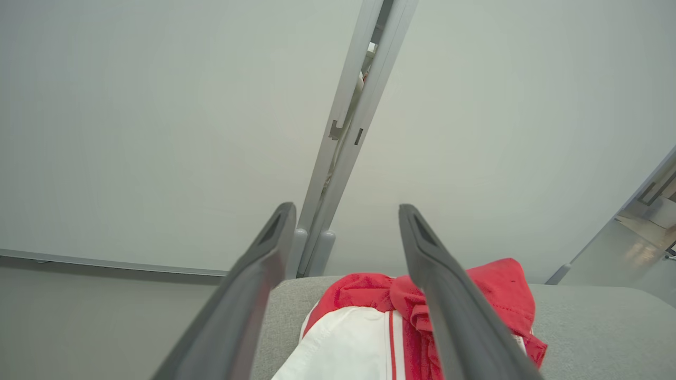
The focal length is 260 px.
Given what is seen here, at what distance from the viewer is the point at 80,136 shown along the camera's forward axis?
42.0 centimetres

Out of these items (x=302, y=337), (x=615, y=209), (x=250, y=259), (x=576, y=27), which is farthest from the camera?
(x=615, y=209)

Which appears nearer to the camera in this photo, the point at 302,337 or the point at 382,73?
the point at 302,337

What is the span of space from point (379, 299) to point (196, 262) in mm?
491

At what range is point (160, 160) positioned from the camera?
18.45 inches

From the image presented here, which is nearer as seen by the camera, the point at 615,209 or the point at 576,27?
the point at 576,27

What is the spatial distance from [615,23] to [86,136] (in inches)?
40.53

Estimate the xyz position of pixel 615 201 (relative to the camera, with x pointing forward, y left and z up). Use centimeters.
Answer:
(78.6, -88.1, -3.5)

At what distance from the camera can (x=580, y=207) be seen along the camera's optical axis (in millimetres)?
764

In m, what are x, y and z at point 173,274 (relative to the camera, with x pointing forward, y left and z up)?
(0.662, 0.427, -0.220)

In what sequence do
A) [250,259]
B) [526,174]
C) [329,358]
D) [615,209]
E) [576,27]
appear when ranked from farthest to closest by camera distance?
[615,209] → [526,174] → [576,27] → [329,358] → [250,259]

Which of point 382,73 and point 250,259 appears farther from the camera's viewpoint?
point 382,73

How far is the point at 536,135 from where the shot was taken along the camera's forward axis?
0.60m

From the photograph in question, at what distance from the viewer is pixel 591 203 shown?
76.7 cm

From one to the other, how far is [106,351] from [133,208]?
0.28 meters

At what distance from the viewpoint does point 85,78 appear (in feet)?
1.25

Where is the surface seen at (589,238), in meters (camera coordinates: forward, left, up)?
(0.860, -0.866, -0.166)

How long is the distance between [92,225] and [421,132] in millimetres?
701

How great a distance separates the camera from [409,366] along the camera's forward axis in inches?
8.48

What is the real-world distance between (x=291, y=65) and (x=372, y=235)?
0.43 metres

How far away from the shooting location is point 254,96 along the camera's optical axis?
1.471 feet

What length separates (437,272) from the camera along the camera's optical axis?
0.244 ft

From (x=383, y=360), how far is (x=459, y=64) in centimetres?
50.3
